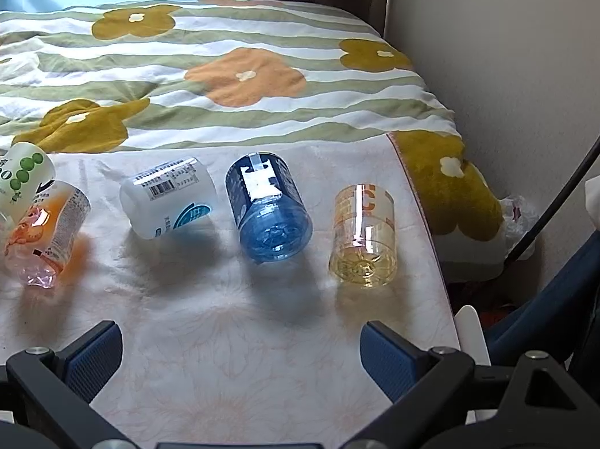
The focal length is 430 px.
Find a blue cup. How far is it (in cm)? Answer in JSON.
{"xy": [269, 214], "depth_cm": 36.0}
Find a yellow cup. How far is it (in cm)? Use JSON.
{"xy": [364, 234], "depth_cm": 34.9}
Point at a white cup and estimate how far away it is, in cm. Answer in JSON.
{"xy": [170, 206], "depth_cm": 37.4}
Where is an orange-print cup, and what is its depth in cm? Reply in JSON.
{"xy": [49, 231], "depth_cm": 33.9}
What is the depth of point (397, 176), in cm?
46.8
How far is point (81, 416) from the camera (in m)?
0.065
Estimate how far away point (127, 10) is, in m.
1.225
